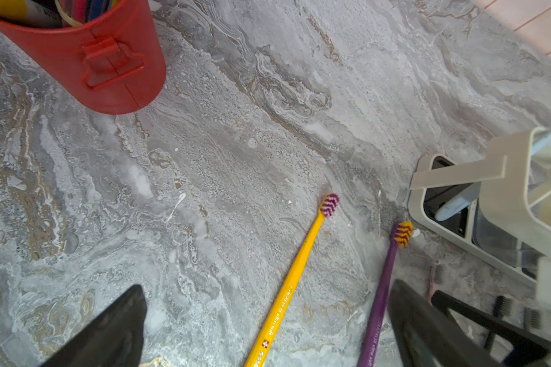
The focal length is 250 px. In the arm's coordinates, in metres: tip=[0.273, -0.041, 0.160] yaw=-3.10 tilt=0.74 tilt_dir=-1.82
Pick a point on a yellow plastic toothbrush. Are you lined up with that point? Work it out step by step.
Yellow plastic toothbrush: pixel (266, 335)
Going straight down, the gripper lands at: (227, 247)
Error right in the image ~ 0.036 m
Error up in the image ~ -0.070 m
Image right, in the arm's axes = (cos(yaw), sin(yaw)) = (cos(-3.10), sin(-3.10)) = (-0.999, -0.042)
Image up, in the arm's axes = (-sin(yaw), cos(yaw)) = (0.042, -0.999)
Move = error right * image right + error up * image up = 0.036 * (-0.999, -0.042) + (-0.070) * (0.042, -0.999) = (-0.039, 0.068) m
Goal = tip + move = (0.273, -0.041) + (-0.039, 0.068) = (0.234, 0.027) m
Length of the move = sqrt((-0.039)**2 + 0.068**2) = 0.078 m
Lined up (within 0.02 m)? 0.078 >= 0.02, so no
